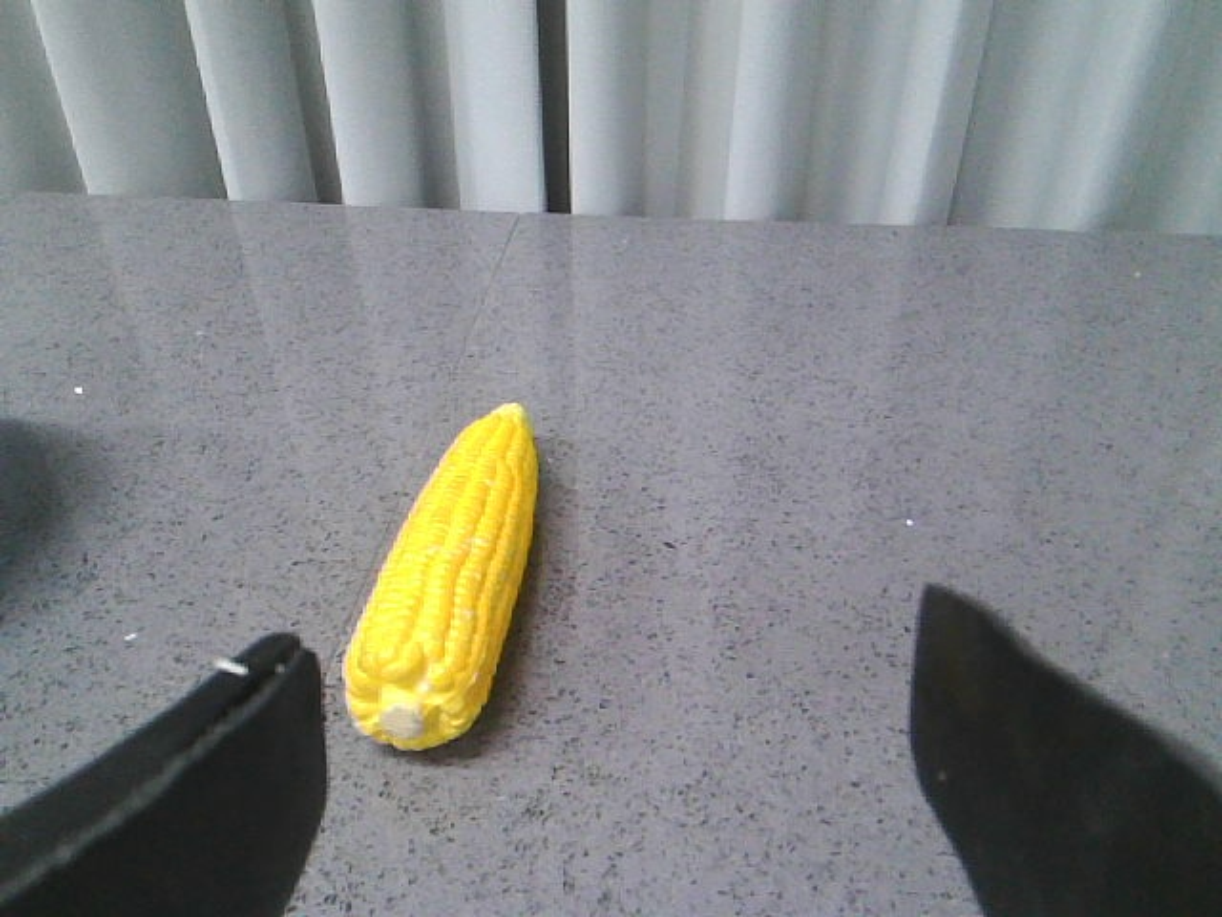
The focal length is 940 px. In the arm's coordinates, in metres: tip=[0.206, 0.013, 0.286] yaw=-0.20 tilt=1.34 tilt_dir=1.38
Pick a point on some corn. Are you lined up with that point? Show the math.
Corn: pixel (422, 658)
Where the gripper would land if it went straight down: below the picture
Error right in the picture ≈ -0.065 m
Error up in the picture ≈ 0.125 m
Picture right, in the arm's axes = (cos(yaw), sin(yaw)) = (cos(-0.20), sin(-0.20)) = (0.980, -0.199)
Picture up, in the arm's axes = (-sin(yaw), cos(yaw)) = (0.199, 0.980)
Move = error right * picture right + error up * picture up = -0.065 * (0.980, -0.199) + 0.125 * (0.199, 0.980) = (-0.039, 0.135) m
Goal = tip + move = (0.206, 0.013) + (-0.039, 0.135) = (0.167, 0.148) m
Distance to move = sqrt((-0.039)^2 + 0.135^2) = 0.141 m
Lined up (within 0.02 m)? 0.141 >= 0.02, so no
